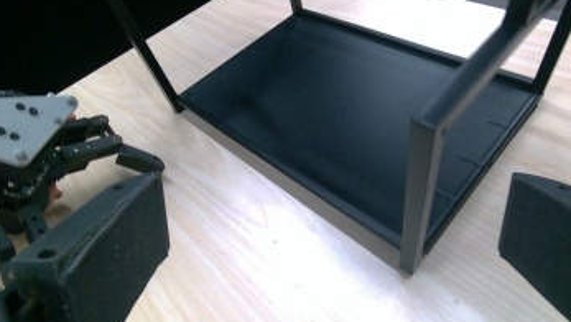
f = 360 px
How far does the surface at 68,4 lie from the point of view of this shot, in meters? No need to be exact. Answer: 1.16
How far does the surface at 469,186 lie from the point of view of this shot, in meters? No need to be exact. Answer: 0.24
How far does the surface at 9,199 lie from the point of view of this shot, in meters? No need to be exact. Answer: 0.28
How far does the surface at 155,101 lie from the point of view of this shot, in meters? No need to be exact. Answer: 0.40
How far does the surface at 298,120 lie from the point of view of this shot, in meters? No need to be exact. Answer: 0.32
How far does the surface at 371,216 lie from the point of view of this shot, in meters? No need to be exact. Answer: 0.24
